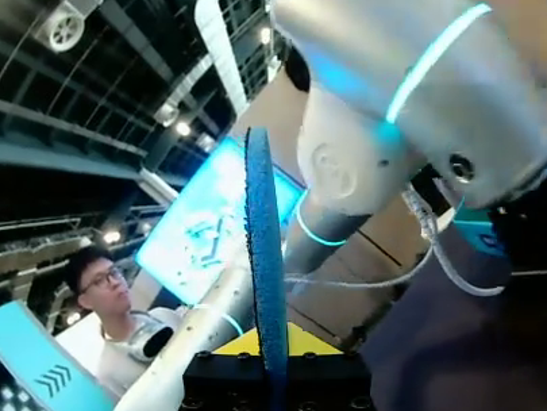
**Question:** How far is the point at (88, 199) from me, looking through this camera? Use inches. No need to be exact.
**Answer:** 281 inches

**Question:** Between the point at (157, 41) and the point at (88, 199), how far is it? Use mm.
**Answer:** 4856 millimetres

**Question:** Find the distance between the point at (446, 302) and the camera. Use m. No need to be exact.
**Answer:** 0.66 metres

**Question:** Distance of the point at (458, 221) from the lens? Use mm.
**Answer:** 633 millimetres

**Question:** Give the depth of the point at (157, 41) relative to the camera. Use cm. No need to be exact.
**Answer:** 615 centimetres

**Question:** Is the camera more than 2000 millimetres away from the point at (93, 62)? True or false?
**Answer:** true

